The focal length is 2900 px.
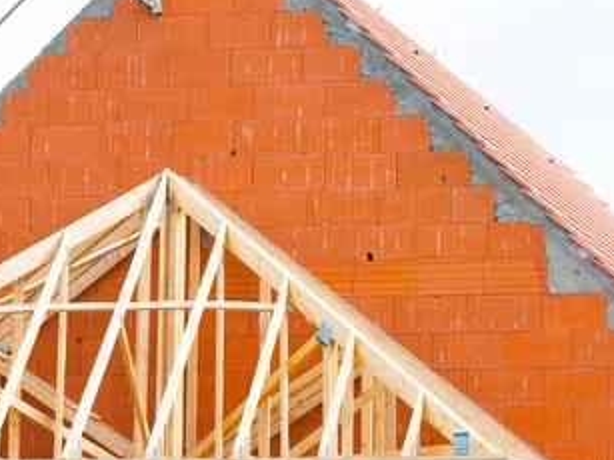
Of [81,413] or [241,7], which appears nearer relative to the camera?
[81,413]

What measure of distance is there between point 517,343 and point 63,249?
446 centimetres

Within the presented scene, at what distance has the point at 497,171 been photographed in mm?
27705

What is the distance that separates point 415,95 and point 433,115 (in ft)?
0.90

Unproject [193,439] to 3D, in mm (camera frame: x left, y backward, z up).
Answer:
(1064, -27086, -1951)

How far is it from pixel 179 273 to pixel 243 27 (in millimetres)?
3130

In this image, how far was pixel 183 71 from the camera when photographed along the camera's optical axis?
28780mm

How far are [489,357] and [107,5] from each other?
533 centimetres

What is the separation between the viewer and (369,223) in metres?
28.1

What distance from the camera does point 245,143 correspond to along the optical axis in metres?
28.5

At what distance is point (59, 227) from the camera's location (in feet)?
93.9

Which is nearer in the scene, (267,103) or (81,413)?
(81,413)

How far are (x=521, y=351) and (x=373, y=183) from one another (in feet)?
7.37

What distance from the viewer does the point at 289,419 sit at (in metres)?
26.5

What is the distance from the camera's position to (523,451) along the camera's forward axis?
2631cm

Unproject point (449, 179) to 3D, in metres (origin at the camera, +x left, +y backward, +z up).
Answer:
(-1.36, -27.84, 0.49)

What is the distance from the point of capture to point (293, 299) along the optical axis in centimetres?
2563

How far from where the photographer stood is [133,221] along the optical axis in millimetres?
27474

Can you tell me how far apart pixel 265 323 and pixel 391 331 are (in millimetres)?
1226

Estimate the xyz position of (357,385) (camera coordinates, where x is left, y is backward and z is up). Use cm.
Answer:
(-47, -2734, -146)
